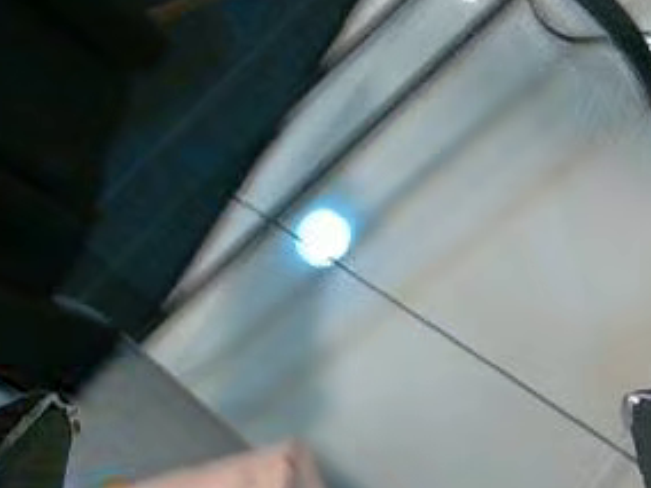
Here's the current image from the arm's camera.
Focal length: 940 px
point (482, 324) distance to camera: 93 centimeters
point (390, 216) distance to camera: 106 centimeters
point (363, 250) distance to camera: 105 centimeters
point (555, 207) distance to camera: 95 centimeters
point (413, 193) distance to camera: 105 centimeters
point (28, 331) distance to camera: 79 centimeters
